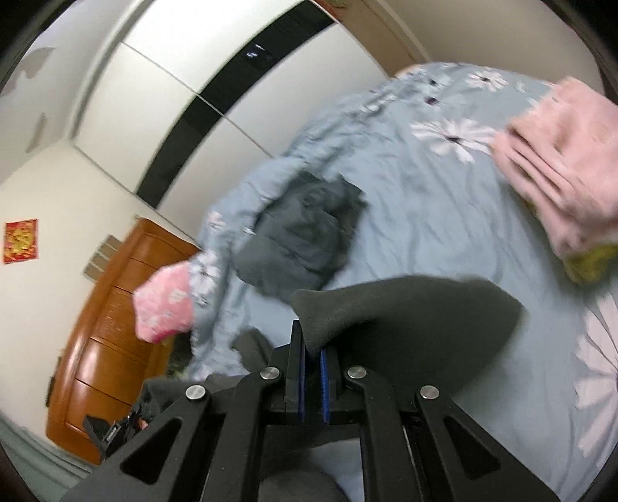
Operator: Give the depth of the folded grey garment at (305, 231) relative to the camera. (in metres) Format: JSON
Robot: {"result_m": 0.475}
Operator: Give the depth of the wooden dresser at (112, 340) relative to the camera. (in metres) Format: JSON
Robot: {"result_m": 0.922}
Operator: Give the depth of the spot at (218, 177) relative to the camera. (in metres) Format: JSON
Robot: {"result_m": 1.619}
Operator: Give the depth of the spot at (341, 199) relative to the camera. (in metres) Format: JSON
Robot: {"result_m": 0.501}
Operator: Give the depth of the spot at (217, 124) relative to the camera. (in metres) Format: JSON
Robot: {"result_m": 1.346}
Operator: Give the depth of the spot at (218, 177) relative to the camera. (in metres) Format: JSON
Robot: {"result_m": 1.623}
